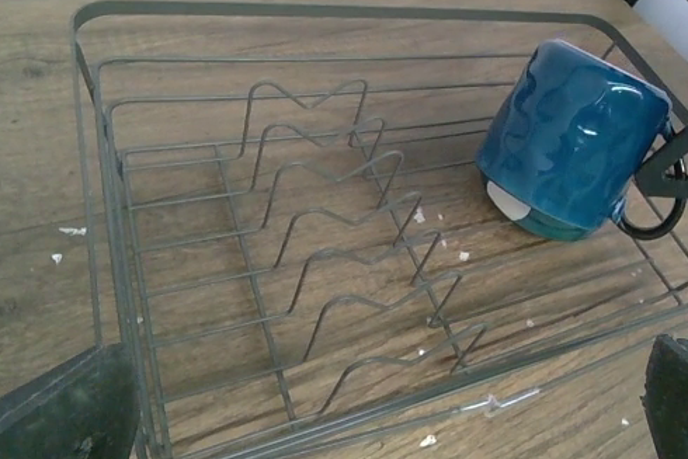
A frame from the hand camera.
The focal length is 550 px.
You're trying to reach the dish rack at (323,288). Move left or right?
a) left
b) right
a
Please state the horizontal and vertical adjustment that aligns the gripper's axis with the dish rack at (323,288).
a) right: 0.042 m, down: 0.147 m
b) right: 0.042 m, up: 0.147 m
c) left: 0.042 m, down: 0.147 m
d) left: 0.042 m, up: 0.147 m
c
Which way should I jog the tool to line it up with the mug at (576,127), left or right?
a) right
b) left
a
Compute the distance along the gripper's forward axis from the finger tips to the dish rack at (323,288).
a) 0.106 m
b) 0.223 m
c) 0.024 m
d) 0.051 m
b
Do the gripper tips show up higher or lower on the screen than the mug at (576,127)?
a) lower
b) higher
a
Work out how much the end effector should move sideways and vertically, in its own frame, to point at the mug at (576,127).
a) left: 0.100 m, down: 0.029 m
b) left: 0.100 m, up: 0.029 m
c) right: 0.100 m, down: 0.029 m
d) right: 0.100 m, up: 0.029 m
c
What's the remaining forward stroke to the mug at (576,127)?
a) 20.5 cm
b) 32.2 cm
a
